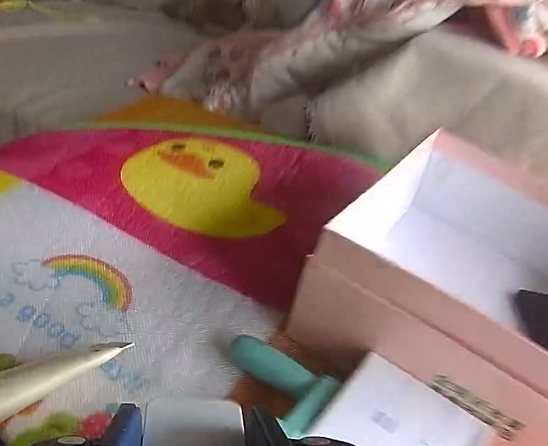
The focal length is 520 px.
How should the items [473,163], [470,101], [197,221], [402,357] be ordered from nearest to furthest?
[402,357] < [197,221] < [473,163] < [470,101]

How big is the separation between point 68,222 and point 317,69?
1.032 feet

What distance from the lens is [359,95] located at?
1.414 ft

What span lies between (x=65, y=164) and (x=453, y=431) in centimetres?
29.7

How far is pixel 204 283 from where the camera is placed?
0.921 feet

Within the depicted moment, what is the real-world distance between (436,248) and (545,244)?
87 mm

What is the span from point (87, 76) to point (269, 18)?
1.215 feet

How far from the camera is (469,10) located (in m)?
0.431

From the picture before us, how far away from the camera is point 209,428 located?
123mm

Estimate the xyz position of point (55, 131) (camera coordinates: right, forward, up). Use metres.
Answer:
(-0.179, 0.406, 0.080)

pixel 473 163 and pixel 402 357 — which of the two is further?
pixel 473 163

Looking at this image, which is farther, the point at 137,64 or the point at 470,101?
the point at 137,64

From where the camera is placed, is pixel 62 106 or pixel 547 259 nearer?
pixel 547 259

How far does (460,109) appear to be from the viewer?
0.418 metres

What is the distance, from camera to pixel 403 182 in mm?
333

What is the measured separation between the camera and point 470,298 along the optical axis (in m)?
0.319

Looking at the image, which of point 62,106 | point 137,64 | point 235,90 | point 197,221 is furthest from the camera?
point 137,64

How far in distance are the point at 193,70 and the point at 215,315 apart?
0.530 meters

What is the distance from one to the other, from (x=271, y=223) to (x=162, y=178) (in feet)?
0.272

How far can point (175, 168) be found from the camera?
1.220 ft

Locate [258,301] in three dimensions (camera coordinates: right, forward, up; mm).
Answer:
(-8, 278, -42)

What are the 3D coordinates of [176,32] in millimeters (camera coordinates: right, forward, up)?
(-173, 938, 365)

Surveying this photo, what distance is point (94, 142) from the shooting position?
0.385 meters
